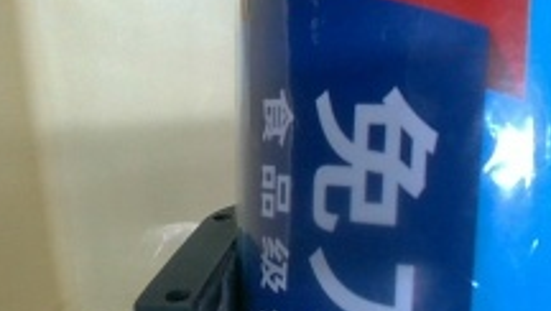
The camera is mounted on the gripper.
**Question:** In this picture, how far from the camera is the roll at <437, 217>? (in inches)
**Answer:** The distance from the camera to the roll at <437, 217> comes out to 2.2 inches.

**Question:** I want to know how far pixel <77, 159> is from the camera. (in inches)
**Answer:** Pixel <77, 159> is at a depth of 9.4 inches.

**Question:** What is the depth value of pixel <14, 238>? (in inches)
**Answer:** Seen from the camera, pixel <14, 238> lies at a depth of 9.2 inches.

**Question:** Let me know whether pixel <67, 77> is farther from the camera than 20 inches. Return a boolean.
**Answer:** False

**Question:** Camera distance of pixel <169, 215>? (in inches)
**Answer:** The z-distance from the camera to pixel <169, 215> is 9.7 inches.

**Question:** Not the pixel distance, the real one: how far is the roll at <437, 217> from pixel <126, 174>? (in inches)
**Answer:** The actual distance between the roll at <437, 217> and pixel <126, 174> is close to 7.9 inches.

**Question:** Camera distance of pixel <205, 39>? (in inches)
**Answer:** Seen from the camera, pixel <205, 39> lies at a depth of 9.2 inches.

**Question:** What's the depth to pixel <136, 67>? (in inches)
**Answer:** Seen from the camera, pixel <136, 67> lies at a depth of 9.3 inches.

